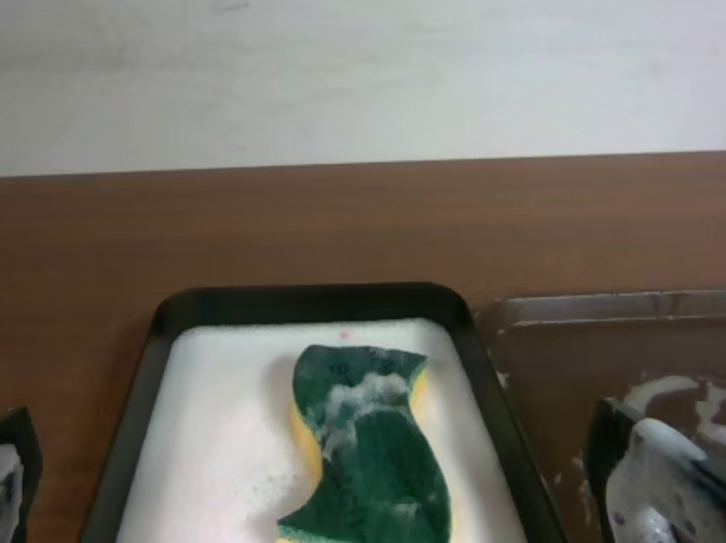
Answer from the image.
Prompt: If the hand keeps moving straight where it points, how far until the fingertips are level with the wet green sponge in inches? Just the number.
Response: 3.3

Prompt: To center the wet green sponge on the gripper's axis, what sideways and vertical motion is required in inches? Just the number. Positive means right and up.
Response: 1.1, -4.9

